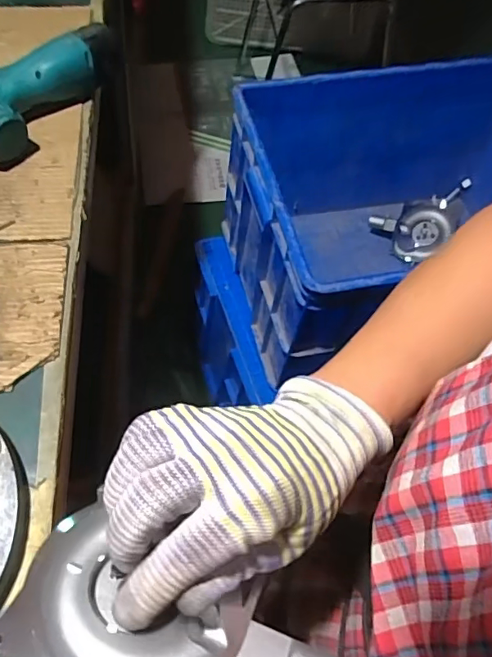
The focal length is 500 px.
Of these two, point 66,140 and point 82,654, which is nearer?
point 82,654

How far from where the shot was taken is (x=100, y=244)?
1.215 m

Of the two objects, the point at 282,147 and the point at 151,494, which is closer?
the point at 151,494

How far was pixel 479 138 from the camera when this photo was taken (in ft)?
3.437

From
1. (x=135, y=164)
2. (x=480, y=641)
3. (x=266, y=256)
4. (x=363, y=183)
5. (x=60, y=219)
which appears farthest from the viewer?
(x=135, y=164)

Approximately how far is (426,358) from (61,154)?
38.3cm

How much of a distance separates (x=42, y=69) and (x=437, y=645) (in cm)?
55.7

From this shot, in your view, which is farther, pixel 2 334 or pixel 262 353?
pixel 262 353

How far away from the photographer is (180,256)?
139.6 centimetres

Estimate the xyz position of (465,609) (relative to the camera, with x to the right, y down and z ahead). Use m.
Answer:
(0.086, 0.114, 0.204)

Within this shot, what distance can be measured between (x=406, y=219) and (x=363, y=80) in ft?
0.852

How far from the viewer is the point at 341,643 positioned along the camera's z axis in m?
0.314

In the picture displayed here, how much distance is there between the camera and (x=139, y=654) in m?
0.204

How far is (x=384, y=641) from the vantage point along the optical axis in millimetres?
239

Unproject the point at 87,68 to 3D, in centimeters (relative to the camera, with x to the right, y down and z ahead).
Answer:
(-16.8, -26.3, 51.6)

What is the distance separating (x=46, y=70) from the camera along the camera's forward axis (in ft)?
1.616

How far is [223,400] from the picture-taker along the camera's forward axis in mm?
1057

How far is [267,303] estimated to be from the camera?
2.632 feet

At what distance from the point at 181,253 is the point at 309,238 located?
0.480m

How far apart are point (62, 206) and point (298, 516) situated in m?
0.356

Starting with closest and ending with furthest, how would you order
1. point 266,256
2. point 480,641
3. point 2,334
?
point 480,641 → point 2,334 → point 266,256

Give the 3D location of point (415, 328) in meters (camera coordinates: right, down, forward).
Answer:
(0.099, 0.003, 0.323)

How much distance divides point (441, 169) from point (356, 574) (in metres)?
0.935
